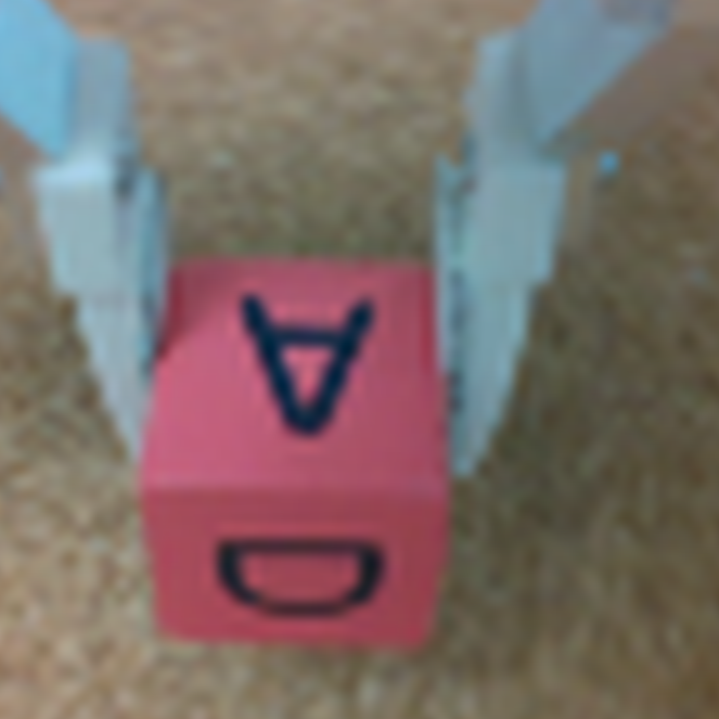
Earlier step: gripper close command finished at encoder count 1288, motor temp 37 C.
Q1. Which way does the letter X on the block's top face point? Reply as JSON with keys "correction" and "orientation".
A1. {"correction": "the letter on the top face is A, not X", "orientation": "upside down, with its apex toward the bottom of the image"}

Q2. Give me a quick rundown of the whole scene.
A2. Two pale gripper fingers come down from the top of the frame on either side of a reddish-pink block with dark letters on it. The background is a speckled tan-brown surface, and the image is fairly blurry.

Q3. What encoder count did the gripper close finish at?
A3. It finished at encoder count 1288.

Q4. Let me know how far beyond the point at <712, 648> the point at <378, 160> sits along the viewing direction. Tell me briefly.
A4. About 0.068 metres.

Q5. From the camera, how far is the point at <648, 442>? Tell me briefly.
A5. Looks like 0.237 metres.

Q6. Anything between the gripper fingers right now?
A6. Yes, a reddish-pink block with dark letters on it is between the fingers.

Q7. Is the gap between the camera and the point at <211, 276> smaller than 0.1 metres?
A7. Nope

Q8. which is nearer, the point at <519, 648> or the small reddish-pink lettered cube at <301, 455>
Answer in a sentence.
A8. The small reddish-pink lettered cube at <301, 455> is closer.

